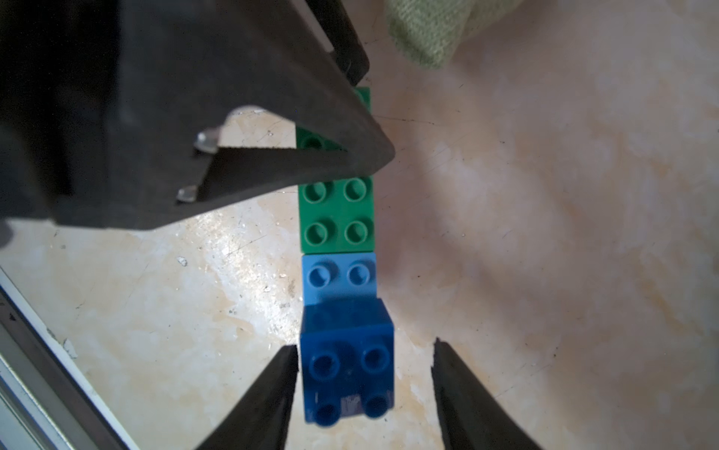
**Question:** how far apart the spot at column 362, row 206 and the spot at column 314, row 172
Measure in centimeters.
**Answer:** 3.0cm or so.

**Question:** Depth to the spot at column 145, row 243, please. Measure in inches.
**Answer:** It's roughly 7.3in from the lens.

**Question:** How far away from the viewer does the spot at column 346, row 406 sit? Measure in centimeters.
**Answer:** About 9.2cm.

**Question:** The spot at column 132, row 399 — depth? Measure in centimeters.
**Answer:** Roughly 18.8cm.

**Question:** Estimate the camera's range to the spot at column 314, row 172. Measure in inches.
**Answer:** Maybe 3.4in.

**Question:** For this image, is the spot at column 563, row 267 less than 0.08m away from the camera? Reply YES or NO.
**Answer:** NO

